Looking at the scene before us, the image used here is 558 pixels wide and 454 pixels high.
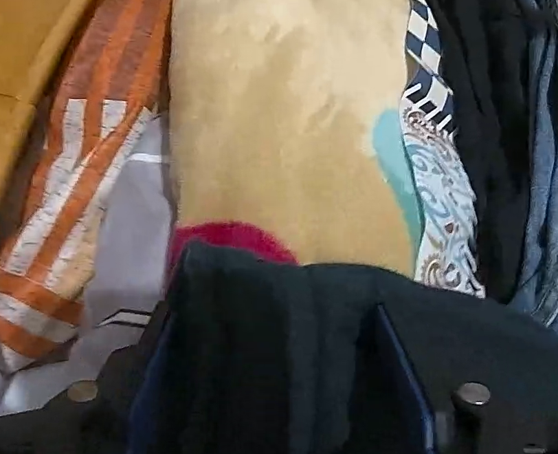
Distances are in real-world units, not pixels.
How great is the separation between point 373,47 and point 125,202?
13.6 centimetres

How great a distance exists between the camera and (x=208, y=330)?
113 millimetres

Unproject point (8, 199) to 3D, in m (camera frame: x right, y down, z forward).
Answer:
(-0.131, -0.012, 0.175)

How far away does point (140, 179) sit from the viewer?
0.185 m

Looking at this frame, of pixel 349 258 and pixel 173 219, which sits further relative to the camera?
pixel 173 219

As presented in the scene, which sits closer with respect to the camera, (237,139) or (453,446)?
(453,446)

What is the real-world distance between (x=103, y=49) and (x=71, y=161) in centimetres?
6.9

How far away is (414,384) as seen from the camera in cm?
8.2

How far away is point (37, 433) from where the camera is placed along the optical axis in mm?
63

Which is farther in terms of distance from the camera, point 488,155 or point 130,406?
point 488,155

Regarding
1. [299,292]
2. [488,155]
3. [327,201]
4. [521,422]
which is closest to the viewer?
[521,422]

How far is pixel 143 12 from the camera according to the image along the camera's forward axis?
228mm

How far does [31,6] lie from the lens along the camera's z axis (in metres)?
0.174

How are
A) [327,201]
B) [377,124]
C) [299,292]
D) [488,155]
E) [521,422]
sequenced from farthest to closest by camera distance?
[488,155] > [377,124] > [327,201] > [299,292] > [521,422]

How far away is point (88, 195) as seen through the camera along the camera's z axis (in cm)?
19.4

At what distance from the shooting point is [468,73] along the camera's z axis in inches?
7.95

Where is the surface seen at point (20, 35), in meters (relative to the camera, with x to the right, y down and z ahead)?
(-0.130, -0.095, 0.168)

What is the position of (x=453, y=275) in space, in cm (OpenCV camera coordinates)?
(6.8, 1.9, 15.6)

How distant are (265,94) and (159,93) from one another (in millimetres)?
91

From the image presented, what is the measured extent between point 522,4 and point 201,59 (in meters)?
0.193

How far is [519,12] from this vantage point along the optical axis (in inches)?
7.75

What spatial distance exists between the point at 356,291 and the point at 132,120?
14.9 centimetres

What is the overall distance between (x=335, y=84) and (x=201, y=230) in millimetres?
80
